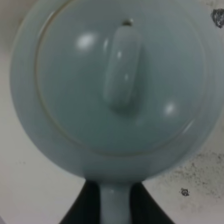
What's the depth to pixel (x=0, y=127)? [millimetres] approximately 322 mm
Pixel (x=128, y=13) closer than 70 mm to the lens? no
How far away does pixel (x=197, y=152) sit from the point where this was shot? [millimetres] approximately 243 mm
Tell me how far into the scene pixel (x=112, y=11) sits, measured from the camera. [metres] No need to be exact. approximately 0.15 m
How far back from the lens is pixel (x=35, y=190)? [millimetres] approximately 366 mm
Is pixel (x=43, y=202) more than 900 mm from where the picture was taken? no
